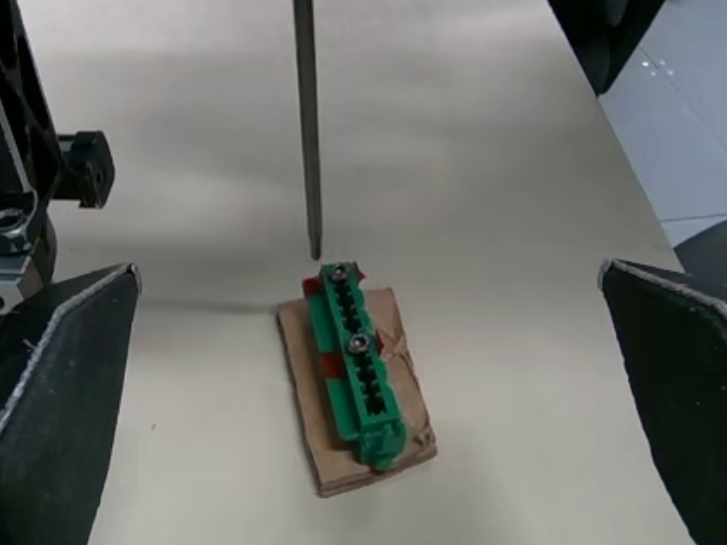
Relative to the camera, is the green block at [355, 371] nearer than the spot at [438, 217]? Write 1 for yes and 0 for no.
1
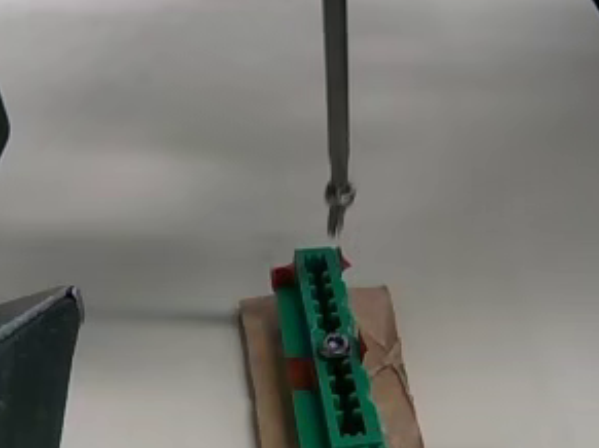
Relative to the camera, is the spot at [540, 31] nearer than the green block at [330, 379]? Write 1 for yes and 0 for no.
0
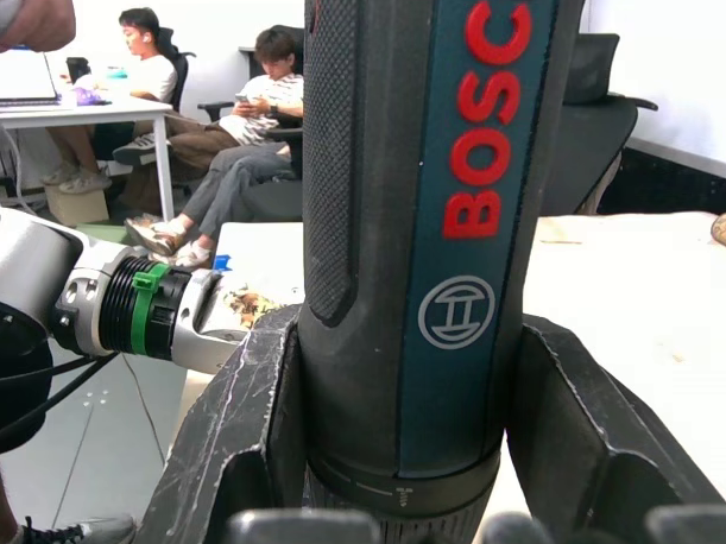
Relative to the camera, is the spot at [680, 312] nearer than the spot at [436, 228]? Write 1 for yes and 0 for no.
0
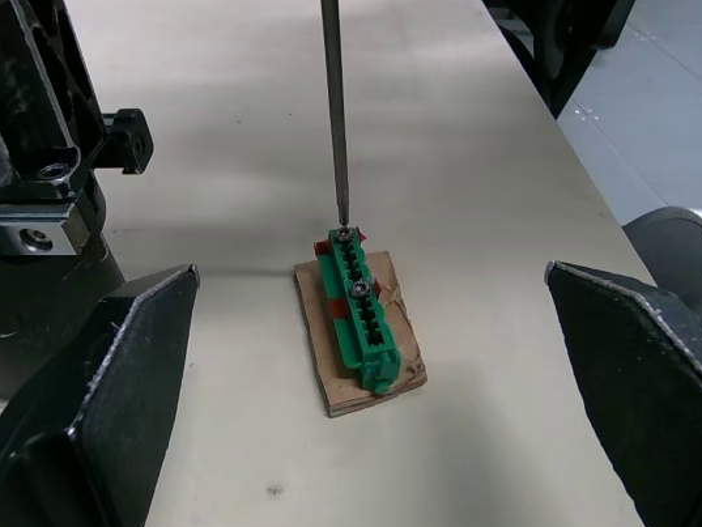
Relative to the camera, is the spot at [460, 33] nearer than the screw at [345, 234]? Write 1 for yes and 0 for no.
0
